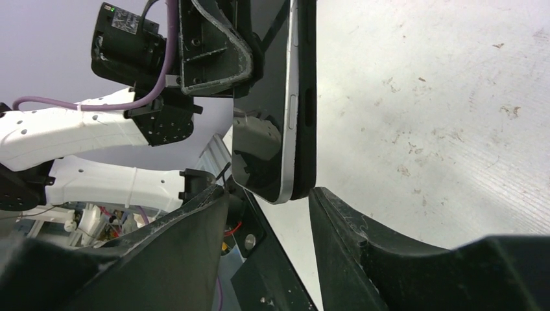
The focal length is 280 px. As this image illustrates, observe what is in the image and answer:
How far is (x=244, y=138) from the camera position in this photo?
0.627 ft

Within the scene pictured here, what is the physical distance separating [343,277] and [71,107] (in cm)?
38.7

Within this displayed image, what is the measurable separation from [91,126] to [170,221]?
1.020ft

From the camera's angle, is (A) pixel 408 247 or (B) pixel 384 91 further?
(B) pixel 384 91

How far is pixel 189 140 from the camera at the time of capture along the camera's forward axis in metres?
0.804

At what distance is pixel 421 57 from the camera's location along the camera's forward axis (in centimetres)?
42.1

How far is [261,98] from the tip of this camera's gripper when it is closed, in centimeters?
5.5

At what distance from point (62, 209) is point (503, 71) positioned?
5.566ft

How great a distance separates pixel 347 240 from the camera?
0.260ft

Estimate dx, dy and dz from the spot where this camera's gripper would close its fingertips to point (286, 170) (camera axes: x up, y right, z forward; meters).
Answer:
(0.010, 0.010, 0.001)

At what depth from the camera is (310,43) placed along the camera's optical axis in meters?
0.142

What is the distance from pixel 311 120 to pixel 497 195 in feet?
0.883

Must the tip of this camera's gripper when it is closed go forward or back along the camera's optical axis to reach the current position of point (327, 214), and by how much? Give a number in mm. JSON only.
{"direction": "back", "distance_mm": 45}

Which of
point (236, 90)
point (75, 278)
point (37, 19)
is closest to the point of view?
point (75, 278)

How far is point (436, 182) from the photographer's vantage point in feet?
1.129

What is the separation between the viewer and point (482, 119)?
33.1cm

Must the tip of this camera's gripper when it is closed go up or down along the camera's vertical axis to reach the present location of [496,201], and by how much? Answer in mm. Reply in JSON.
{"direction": "down", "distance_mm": 31}

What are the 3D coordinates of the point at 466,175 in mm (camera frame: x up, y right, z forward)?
(-23, 224, 324)

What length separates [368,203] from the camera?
0.400 meters

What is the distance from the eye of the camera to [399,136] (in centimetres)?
40.1

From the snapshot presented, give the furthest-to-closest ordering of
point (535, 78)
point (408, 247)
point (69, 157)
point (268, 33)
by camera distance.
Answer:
1. point (69, 157)
2. point (535, 78)
3. point (268, 33)
4. point (408, 247)

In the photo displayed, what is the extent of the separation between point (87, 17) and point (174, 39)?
19.36 inches

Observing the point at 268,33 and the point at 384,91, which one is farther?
the point at 384,91

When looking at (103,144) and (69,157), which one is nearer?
(103,144)

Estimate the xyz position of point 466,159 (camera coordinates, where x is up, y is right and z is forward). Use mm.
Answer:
(-5, 228, 329)

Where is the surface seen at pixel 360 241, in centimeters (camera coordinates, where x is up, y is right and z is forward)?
(-2.3, 2.3, 7.4)

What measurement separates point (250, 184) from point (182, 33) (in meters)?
0.127
